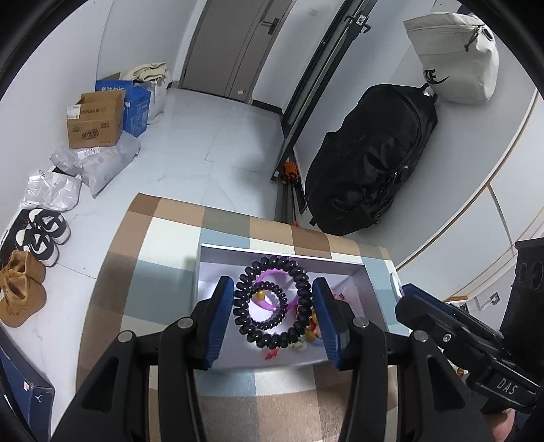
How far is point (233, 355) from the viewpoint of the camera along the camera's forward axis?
162mm

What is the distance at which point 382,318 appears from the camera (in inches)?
7.06

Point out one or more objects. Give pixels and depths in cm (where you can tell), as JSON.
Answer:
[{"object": "black backpack", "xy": [371, 160], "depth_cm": 40.0}, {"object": "box", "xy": [367, 282], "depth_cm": 21.0}, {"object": "large black coil band", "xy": [272, 303]}, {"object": "checked cloth", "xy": [177, 224], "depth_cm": 23.3}]

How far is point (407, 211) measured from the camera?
1.436 feet

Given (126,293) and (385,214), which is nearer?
(126,293)

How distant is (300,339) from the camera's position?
0.19 m

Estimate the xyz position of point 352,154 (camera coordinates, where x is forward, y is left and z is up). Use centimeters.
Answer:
(44.1, -18.9, 18.1)

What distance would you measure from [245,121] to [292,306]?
1.75 m

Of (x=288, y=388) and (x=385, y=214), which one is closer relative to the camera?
(x=288, y=388)

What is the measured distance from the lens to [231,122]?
1.49m

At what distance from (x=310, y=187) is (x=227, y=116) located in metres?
1.35

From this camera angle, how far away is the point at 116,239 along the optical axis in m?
0.18

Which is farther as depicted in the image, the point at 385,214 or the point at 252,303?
the point at 385,214

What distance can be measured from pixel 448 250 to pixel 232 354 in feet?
1.86

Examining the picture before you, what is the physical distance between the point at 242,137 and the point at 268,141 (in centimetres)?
21.5

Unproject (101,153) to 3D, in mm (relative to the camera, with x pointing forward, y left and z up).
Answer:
(614, 712, 330)

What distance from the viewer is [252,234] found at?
10.68 inches

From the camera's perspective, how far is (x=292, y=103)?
1837 mm
